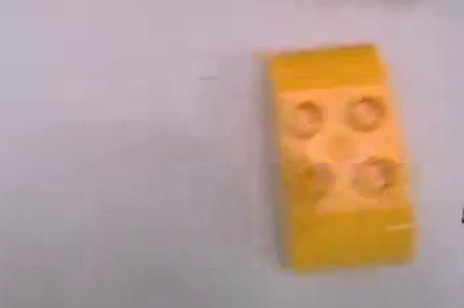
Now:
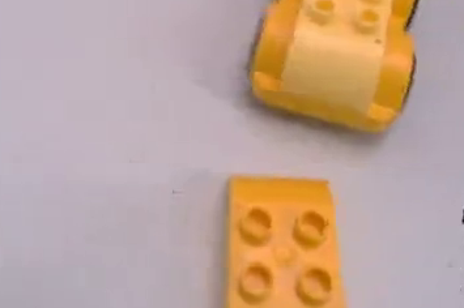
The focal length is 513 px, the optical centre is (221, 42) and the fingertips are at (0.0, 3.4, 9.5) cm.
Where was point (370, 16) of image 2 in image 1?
out of view
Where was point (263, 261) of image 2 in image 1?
[316, 156]
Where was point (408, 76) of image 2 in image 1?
out of view
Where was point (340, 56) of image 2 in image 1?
out of view
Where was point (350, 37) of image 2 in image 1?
out of view
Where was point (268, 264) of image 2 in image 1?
[322, 158]
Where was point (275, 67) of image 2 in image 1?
out of view
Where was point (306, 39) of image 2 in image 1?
out of view
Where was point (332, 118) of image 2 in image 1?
out of view
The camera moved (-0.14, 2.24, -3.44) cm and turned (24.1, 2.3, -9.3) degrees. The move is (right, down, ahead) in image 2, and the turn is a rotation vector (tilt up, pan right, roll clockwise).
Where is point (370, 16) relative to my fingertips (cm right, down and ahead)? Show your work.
In image 1: out of view, so can't triangulate
Depth by eye ≈ 18.3 cm
Right of the camera = (x − centre x) × depth ÷ focal length = (370 − 221) × 18.3 ÷ 513 = 5.3 cm
Down from the camera = (y − centre y) × depth ÷ focal length = (16 − 42) × 18.3 ÷ 513 = -0.9 cm
From the fingertips = (right, down, depth) − fingertips = (5.3, -0.9, 18.3) − (0.0, 3.4, 9.5) = (5.3, -4.3, 8.8) cm
Between the fingers? no
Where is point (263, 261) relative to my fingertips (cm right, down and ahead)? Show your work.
In image 1: (316, 156)
Lens distortion: small
With the camera's turn undone = (316, 156) rotated by (-24.1, -2.3, 9.3) degrees = (269, 437)
Disparity in y = 437 − 261 = 176 px
Pixels from centre = 437 − 42 = 395 px
Depth = (focal length × move down − pixels from centre × move ahead) ÷ disparity = (513 × 2.24 − 395 × (-3.44)) ÷ 176 = (1149.12 − (-1358.8)) ÷ 176 = 2507.92 ÷ 176 = 14.2 cm
Right of the camera = (x − centre x) × depth ÷ focal length = (263 − 221) × 14.2 ÷ 513 = 1.2 cm
Down from the camera = (y − centre y) × depth ÷ focal length = (261 − 42) × 14.2 ÷ 513 = 6.1 cm
From the fingertips = (right, down, depth) − fingertips = (1.2, 6.1, 14.2) − (0.0, 3.4, 9.5) = (1.2, 2.7, 4.7) cm
Between the fingers? no
